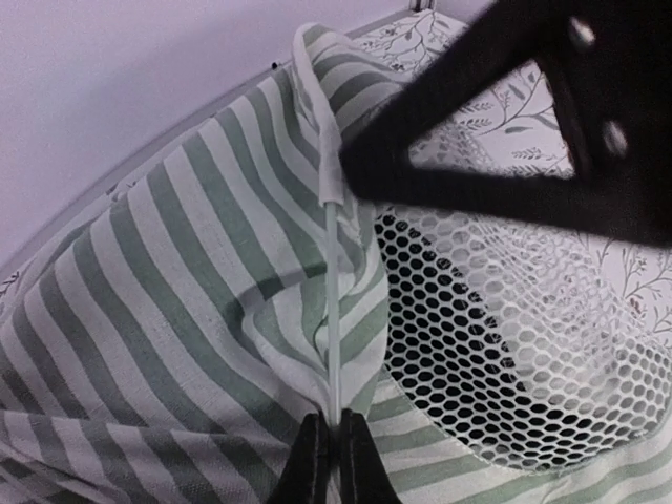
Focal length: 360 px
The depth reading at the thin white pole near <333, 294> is 109 mm.
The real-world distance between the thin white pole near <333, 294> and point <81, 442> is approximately 112 mm.
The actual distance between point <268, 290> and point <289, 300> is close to 10 mm.
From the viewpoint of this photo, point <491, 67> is 62 mm away.
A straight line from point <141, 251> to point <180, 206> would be 22 mm long.
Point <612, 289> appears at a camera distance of 210 mm.
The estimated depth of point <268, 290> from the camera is 124 mm.
